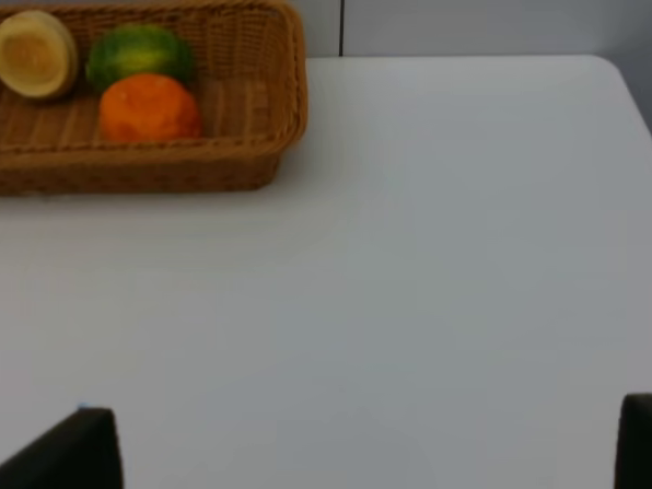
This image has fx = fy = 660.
gripper approach distance the tan basket near column 140, row 174: 39.0 centimeters
the tan basket near column 140, row 174 horizontal side vs hand: Left
